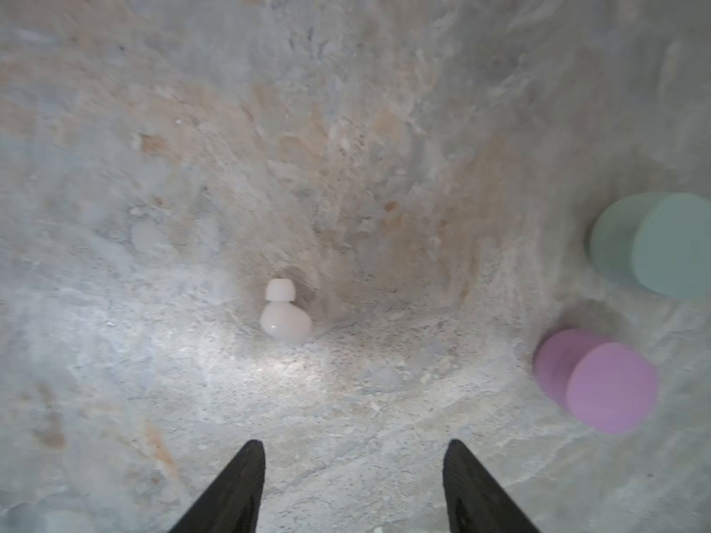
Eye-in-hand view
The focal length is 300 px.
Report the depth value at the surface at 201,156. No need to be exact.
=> The distance from the camera to the surface at 201,156 comes out to 114 mm.
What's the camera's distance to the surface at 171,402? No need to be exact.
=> In this image, the depth of the surface at 171,402 is roughly 129 mm.
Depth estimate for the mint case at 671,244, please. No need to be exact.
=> The mint case at 671,244 sits 135 mm from the camera.
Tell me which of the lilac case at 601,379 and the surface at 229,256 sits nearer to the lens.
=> Between the lilac case at 601,379 and the surface at 229,256, the one that comes first in depth is the surface at 229,256.
